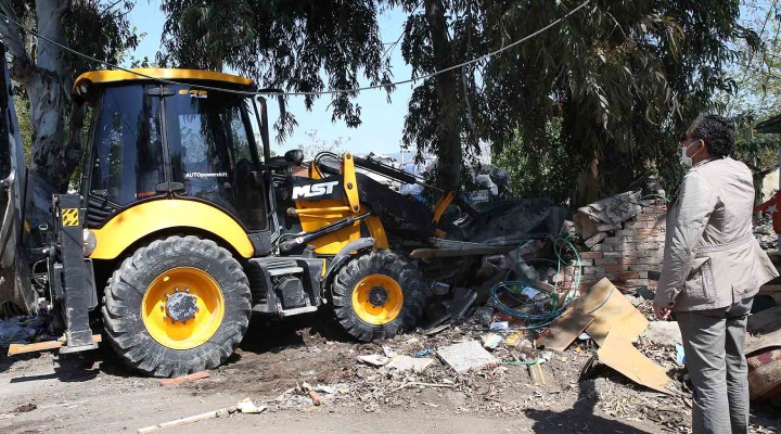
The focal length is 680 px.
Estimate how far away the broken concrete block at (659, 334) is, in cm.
570.5
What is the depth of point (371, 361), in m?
5.811
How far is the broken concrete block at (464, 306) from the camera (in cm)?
710.5
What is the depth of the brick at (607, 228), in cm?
695.3
